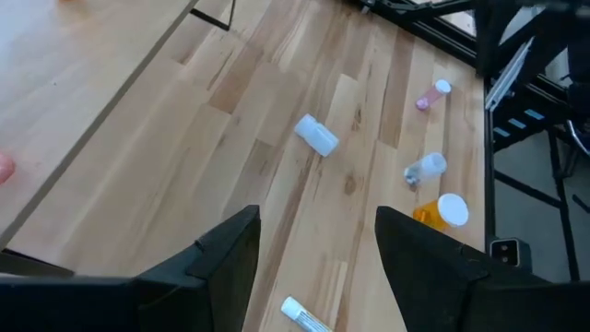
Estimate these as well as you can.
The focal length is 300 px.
Input: Tell me whether the small bottle at pixel <429, 167> is left or right of the end effector.
[a] left [b] right
Output: b
Input: Fingertips to the white cap at pixel <454, 210>, what's the distance?
[a] 106.8 cm [b] 61.7 cm [c] 35.7 cm [d] 184.7 cm
Output: c
Input: What's the approach distance from the fingertips to the small bottle at pixel <429, 167>?
[a] 18.0 cm [b] 31.8 cm
Output: b
